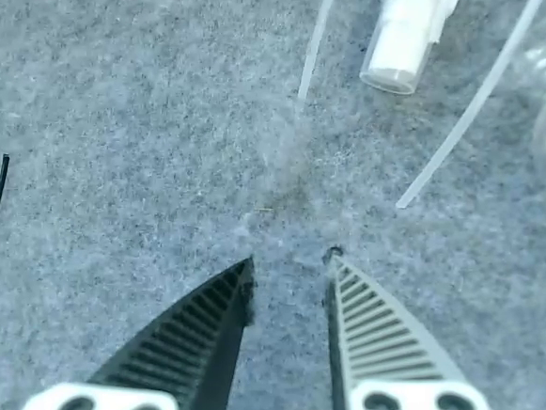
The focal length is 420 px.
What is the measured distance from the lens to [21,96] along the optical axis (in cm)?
19.7

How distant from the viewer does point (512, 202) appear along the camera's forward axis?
0.122 meters

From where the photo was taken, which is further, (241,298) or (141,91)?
(141,91)

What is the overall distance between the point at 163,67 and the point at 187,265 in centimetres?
7.9

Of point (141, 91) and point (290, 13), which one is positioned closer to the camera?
point (290, 13)

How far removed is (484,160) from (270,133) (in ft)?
0.225

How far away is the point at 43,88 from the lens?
0.192 metres

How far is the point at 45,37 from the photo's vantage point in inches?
7.63

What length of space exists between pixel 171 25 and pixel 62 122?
6.5 centimetres

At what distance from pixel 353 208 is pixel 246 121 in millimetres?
50

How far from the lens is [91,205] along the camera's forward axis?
177 millimetres

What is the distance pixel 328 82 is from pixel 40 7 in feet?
0.482

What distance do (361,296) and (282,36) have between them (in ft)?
0.312

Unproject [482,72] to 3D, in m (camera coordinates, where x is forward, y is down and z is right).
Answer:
(0.128, -0.039, 0.062)

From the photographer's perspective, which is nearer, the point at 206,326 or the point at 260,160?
the point at 206,326

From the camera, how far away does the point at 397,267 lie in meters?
0.132

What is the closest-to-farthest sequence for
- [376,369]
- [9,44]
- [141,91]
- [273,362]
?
1. [376,369]
2. [273,362]
3. [141,91]
4. [9,44]

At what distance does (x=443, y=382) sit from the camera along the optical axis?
0.263 feet

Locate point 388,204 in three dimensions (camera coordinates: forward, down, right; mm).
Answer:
(134, 0, 36)

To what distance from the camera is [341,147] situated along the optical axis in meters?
0.141

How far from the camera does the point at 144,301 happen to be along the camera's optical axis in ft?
0.537

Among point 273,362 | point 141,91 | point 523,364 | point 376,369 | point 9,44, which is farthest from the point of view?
point 9,44

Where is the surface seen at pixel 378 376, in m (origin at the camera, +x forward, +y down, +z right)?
(0.085, 0.034, 0.021)
